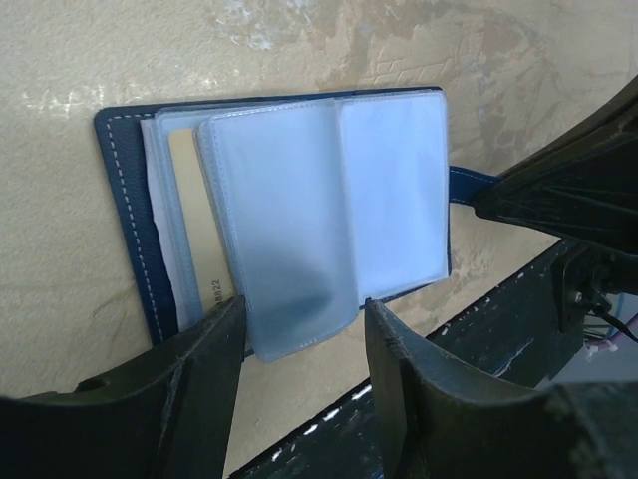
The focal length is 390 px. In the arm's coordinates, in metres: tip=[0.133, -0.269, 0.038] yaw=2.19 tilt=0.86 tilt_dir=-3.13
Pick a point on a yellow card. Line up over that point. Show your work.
Yellow card: at (206, 249)
Where the gripper would land: (288, 298)
Offset right in the picture ≈ -0.030 m
Offset up in the picture ≈ 0.021 m
Picture right, in the arm's axes = (cos(yaw), sin(yaw)) = (cos(2.19), sin(2.19)) = (-0.580, 0.814)
Picture up, in the arm's axes = (-sin(yaw), cos(yaw)) = (-0.814, -0.580)
Move = offset right × picture right + offset up × picture up = -0.030 × (-0.580, 0.814) + 0.021 × (-0.814, -0.580) = (0.000, -0.037) m
New position = tip + move = (0.133, -0.269) + (0.000, -0.037) = (0.133, -0.306) m
Length of the move = √(0.000² + (-0.037)²) = 0.037 m
Already lined up (within 0.02 m)? 0.037 ≥ 0.02, so no
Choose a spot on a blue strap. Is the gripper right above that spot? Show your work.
Blue strap: at (466, 182)
Where the gripper would land: (288, 298)
Offset right in the picture ≈ 0.111 m
Offset up in the picture ≈ 0.046 m
Picture right, in the arm's axes = (cos(yaw), sin(yaw)) = (cos(2.19), sin(2.19)) = (-0.580, 0.814)
Picture up, in the arm's axes = (-sin(yaw), cos(yaw)) = (-0.814, -0.580)
Move = offset right × picture right + offset up × picture up = 0.111 × (-0.580, 0.814) + 0.046 × (-0.814, -0.580) = (-0.102, 0.064) m
New position = tip + move = (0.133, -0.269) + (-0.102, 0.064) = (0.031, -0.205) m
Length of the move = √((-0.102)² + 0.064²) = 0.120 m
Lined up (within 0.02 m)? 0.120 ≥ 0.02, so no
